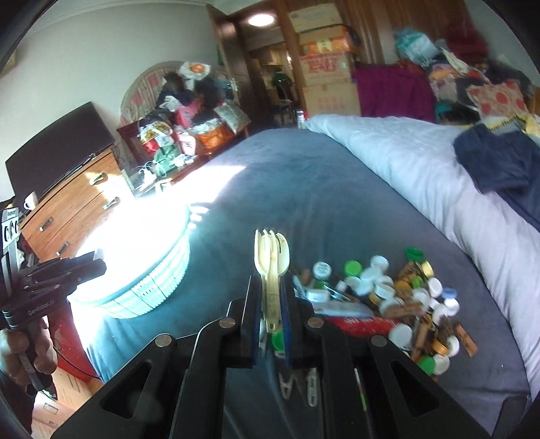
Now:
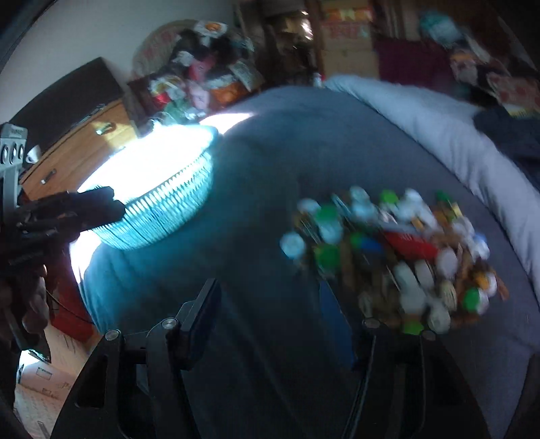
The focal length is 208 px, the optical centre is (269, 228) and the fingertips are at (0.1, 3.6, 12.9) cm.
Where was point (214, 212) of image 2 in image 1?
[191, 287]
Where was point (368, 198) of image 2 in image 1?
[328, 274]
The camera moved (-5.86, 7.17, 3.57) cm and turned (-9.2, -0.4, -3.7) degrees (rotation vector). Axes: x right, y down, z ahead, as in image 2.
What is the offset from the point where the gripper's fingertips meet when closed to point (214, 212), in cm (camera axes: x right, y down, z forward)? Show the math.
In image 1: (191, 287)
Lens distortion: too large to triangulate
Estimated depth ≈ 34.6 cm
Right of the camera ≈ -9.4 cm
Down from the camera ≈ -2.7 cm
From the fingertips = (right, down, depth) - fingertips = (-9.4, -2.7, 34.6) - (0.1, 3.6, 12.9) = (-9.5, -6.3, 21.7) cm
Would the fingertips close on that exact spot? no
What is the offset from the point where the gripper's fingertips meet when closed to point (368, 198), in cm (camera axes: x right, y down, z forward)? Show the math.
In image 1: (328, 274)
Lens distortion: too large to triangulate
Estimated depth ≈ 30.9 cm
Right of the camera ≈ 16.0 cm
Down from the camera ≈ -4.9 cm
From the fingertips = (right, down, depth) - fingertips = (16.0, -4.9, 30.9) - (0.1, 3.6, 12.9) = (15.9, -8.5, 18.0) cm
Would the fingertips close on that exact spot? no
